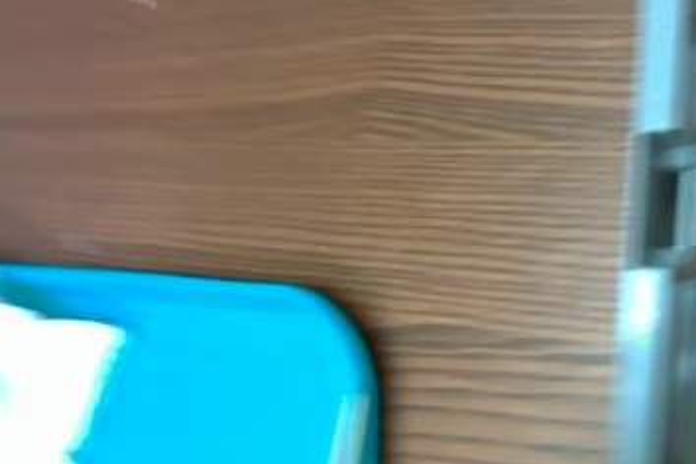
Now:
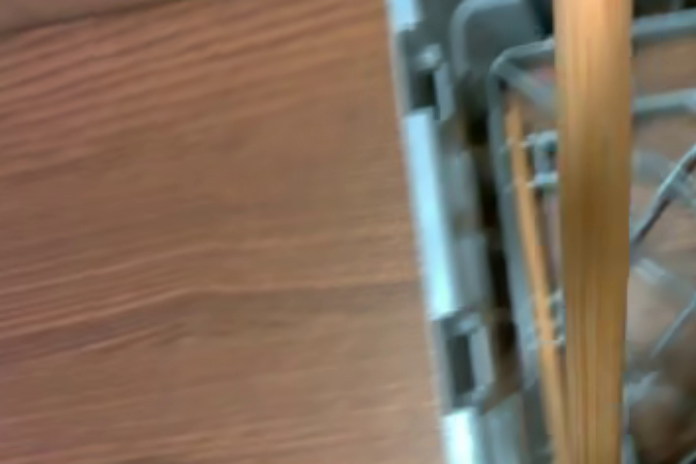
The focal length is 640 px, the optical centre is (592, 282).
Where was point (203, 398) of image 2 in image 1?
[372, 202]
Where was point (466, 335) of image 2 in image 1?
[677, 171]
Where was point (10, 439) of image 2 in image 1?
[207, 205]
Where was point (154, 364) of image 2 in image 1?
[332, 156]
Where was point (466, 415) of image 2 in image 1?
[656, 277]
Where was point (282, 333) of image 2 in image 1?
[460, 146]
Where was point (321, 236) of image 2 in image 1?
[520, 38]
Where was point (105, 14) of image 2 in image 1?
out of view
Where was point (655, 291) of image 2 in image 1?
out of view
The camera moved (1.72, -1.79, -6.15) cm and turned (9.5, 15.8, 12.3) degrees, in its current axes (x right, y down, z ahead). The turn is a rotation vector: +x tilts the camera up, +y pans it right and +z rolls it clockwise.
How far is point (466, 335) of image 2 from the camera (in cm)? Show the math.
Match in image 1: (677, 171)
Lens distortion: small
Without the rotation = (677, 171) rotated by (-9.5, -15.8, -12.3) degrees = (486, 281)
Disparity in y = 281 - 335 = -54 px
Pixels from centre = 281 - 282 = -1 px
Depth = (focal length × move down - pixels from centre × move ahead) / disparity = (640 × (-1.79) - (-1) × (-6.15)) / (-54) = (-1145.6 - 6.15) / (-54) = -1151.75 / (-54) = 21.3 cm
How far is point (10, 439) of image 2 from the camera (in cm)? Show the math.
Match in image 1: (207, 205)
Lens distortion: too large to triangulate
Estimated depth ≈ 31.5 cm
